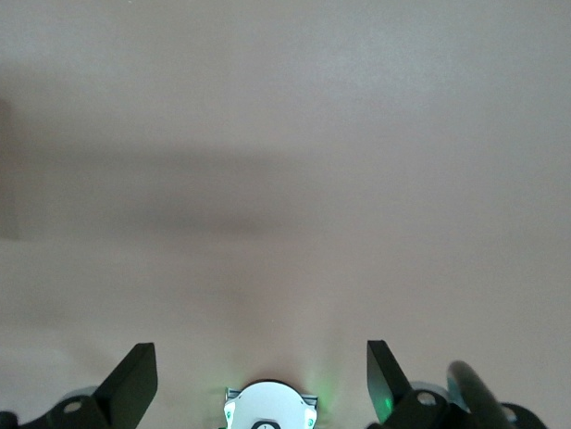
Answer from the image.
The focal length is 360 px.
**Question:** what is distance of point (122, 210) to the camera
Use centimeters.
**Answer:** 62.6

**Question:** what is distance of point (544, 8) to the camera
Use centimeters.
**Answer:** 50.4

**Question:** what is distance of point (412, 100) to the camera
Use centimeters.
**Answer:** 54.8

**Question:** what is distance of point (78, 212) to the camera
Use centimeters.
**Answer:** 63.2

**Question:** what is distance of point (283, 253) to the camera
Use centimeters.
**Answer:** 63.3

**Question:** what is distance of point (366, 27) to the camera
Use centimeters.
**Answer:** 52.2

